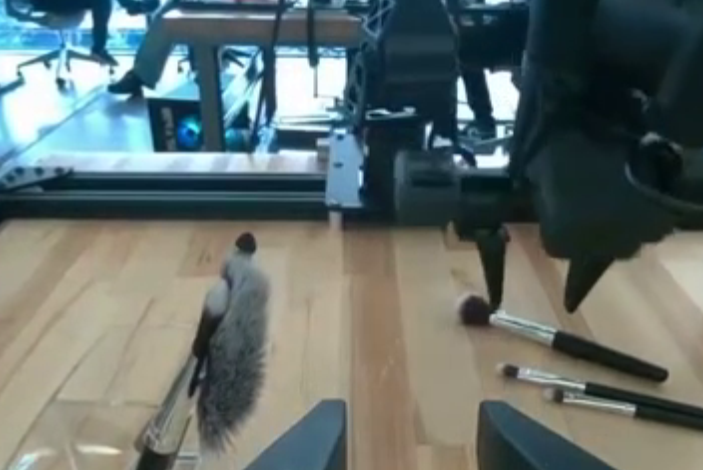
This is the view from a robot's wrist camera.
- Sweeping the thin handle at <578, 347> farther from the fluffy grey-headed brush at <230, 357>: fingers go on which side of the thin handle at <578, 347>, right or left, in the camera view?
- left
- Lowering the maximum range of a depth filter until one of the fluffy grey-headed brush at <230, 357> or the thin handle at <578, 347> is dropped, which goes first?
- the thin handle
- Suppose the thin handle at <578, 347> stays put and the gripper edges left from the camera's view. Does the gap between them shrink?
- no
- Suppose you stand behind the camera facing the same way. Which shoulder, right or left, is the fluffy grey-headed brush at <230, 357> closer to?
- left
